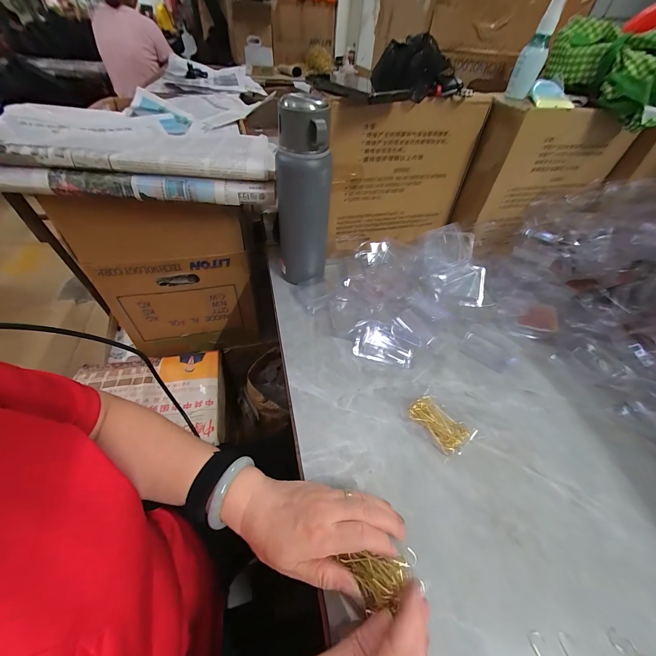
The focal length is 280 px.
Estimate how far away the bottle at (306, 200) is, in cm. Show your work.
Edges: (302, 93), (302, 284)
Real size ≈ 30.4 cm
Apparent size = 284 - 93 = 191 px
Depth = focal length × real size / apparent size = 280 × 30.4 / 191 = 44.6 cm
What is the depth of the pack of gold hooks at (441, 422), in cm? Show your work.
Edges: (410, 404), (463, 445)
Real size ≈ 8.6 cm
Apparent size = √((463 - 410)² + (445 - 404)²) = 67 px
Depth = focal length × real size / apparent size = 280 × 8.6 / 67 = 35.9 cm
